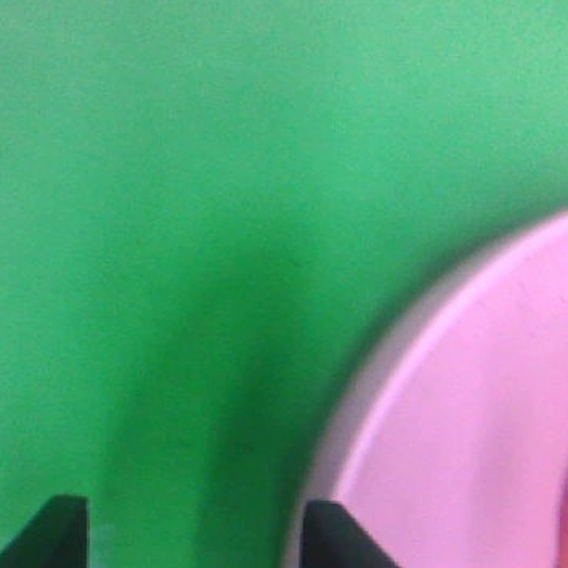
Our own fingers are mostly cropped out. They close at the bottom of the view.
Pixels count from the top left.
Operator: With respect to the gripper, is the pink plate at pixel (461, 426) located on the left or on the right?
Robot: right
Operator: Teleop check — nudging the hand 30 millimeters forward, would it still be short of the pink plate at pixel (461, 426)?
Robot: yes
